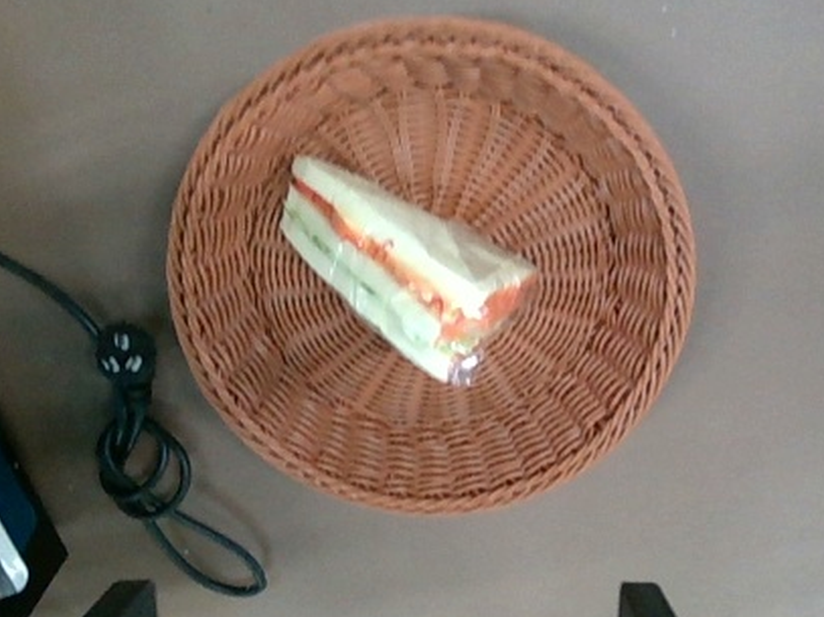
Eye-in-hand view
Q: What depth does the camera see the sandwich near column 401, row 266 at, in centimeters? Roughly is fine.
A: 39 cm
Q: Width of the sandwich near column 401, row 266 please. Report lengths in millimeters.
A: 63 mm
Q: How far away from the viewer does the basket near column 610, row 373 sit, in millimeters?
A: 483 mm
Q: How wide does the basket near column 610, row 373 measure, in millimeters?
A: 292 mm
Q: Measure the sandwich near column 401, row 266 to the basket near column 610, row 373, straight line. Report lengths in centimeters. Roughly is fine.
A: 17 cm
